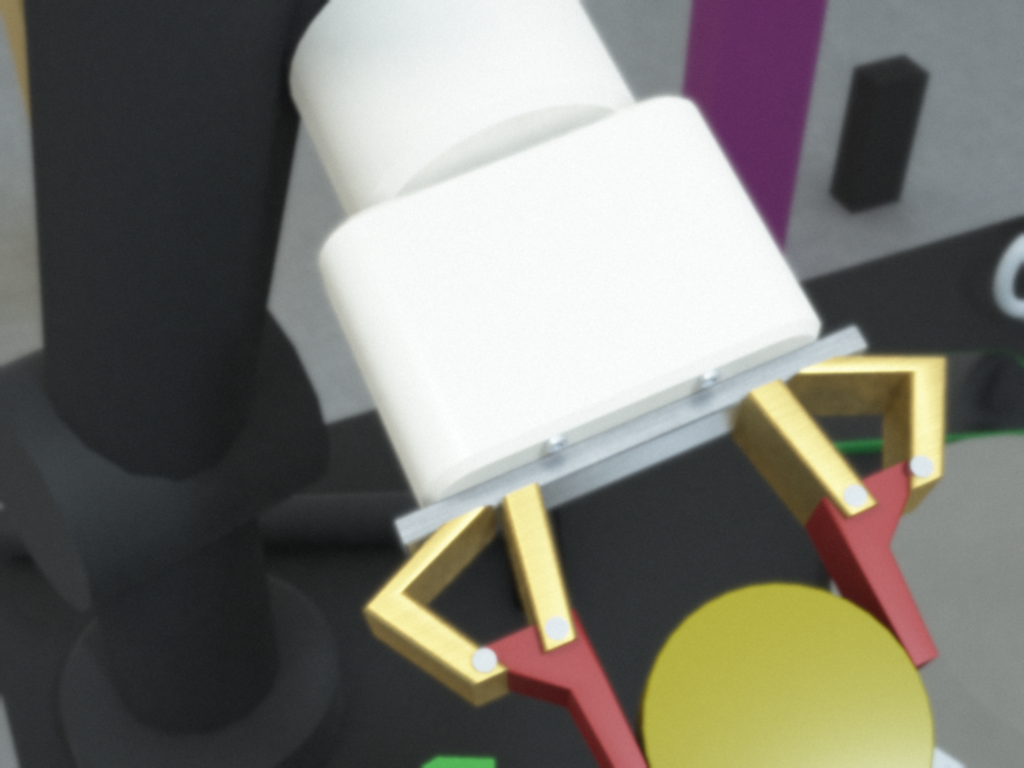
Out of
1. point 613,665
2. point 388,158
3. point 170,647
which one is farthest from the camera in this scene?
point 613,665

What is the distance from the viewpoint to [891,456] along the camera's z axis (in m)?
0.301

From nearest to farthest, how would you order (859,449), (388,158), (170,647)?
(388,158)
(170,647)
(859,449)

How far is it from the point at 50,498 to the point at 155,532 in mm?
38

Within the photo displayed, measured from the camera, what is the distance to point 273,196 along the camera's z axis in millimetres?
379

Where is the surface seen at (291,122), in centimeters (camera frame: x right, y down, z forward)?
(-5.5, -6.6, 35.8)

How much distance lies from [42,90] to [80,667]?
344mm

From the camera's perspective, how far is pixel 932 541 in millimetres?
711

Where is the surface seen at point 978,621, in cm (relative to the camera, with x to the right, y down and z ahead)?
(22.2, 11.3, 67.9)

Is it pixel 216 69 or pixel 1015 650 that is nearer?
pixel 216 69

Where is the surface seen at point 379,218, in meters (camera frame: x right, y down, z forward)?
(-0.028, -0.034, 0.297)

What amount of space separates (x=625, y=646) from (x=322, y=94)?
0.415 m

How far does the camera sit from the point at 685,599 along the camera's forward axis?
0.692 metres

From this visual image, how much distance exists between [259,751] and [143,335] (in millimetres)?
245

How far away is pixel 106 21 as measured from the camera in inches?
12.02

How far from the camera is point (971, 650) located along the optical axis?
667 millimetres

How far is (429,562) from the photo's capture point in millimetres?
277

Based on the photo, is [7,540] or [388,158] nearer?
[388,158]

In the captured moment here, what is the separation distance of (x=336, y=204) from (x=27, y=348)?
1.676ft

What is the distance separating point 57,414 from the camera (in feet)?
1.535

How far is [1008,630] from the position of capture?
67.6cm

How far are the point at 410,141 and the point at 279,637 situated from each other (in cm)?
38.0
